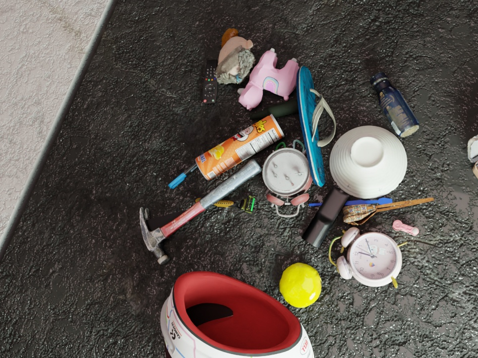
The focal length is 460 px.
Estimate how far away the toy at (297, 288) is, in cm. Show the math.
Endpoints: (300, 262), (300, 308)
Physical size ~ 9.8 cm
Apparent size = 308 - 262 = 46 px
Depth = focal length * physical size / apparent size = 460 * 9.8 / 46 = 98.0 cm
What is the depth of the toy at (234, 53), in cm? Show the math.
Endpoints: (234, 28), (222, 84)
Physical size ~ 14.5 cm
Apparent size = sqrt((234 - 222)**2 + (84 - 28)**2) = 57 px
Depth = focal length * physical size / apparent size = 460 * 14.5 / 57 = 117.0 cm
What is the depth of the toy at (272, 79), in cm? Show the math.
Endpoints: (274, 48), (240, 104)
Physical size ~ 15.8 cm
Apparent size = sqrt((274 - 240)**2 + (104 - 48)**2) = 66 px
Depth = focal length * physical size / apparent size = 460 * 15.8 / 66 = 110.1 cm
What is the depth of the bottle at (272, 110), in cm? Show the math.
Endpoints: (250, 118), (297, 103)
Physical size ~ 12.0 cm
Apparent size = sqrt((297 - 250)**2 + (118 - 103)**2) = 49 px
Depth = focal length * physical size / apparent size = 460 * 12.0 / 49 = 112.7 cm
